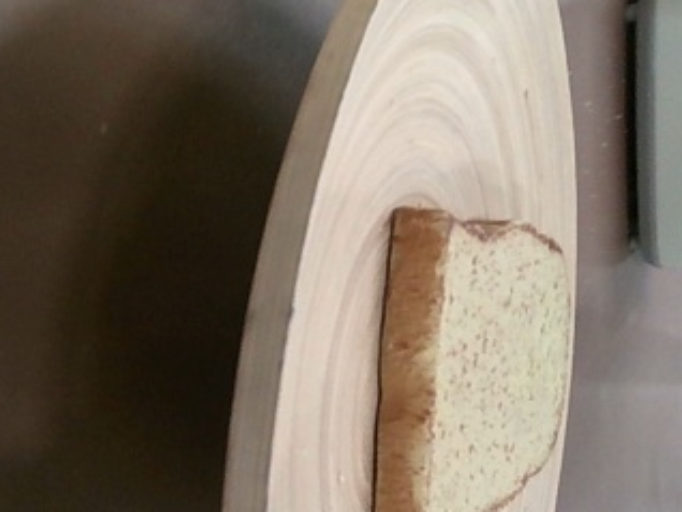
> Please tell me the depth of the plate @ (464,116) as seen from the camera.
about 27.7 centimeters
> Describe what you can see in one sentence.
A slice of bread with a brown crust and a pale, speckled inside rests on a light board with curved ring patterns, on a dark surface, with part of a grey object at the right edge.
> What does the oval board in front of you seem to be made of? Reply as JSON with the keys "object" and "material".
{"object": "oval board", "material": "wood"}
